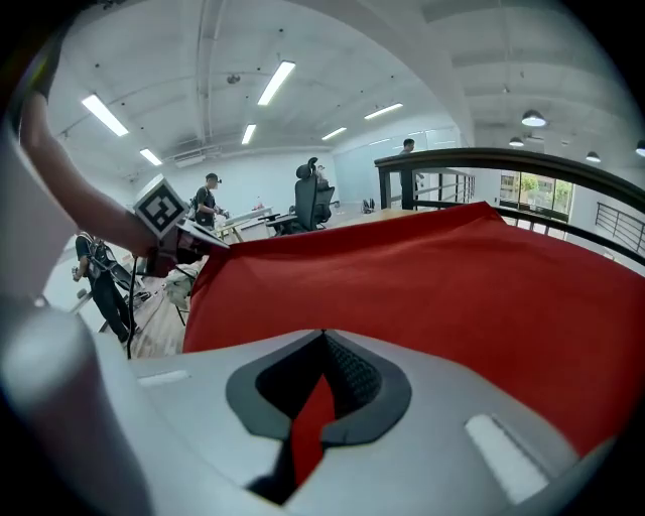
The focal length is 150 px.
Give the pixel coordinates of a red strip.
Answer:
(311, 422)

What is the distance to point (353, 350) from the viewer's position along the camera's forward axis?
79 millimetres

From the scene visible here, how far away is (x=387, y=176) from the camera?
77.2 centimetres

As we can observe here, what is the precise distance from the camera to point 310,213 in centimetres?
125.3

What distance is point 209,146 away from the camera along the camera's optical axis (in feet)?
11.986

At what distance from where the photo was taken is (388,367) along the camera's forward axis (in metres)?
0.061

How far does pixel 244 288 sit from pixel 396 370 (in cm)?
23.0

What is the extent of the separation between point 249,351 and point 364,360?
62mm

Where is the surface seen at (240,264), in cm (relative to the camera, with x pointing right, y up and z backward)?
(-16.8, -1.5, -28.0)

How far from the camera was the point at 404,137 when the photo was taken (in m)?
3.814

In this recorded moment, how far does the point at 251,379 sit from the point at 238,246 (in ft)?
0.994

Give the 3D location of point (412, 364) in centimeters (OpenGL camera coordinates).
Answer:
(4.5, -5.5, -6.2)

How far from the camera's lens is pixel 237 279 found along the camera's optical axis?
243mm

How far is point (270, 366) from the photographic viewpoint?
0.061m

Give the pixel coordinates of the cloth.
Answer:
(453,283)
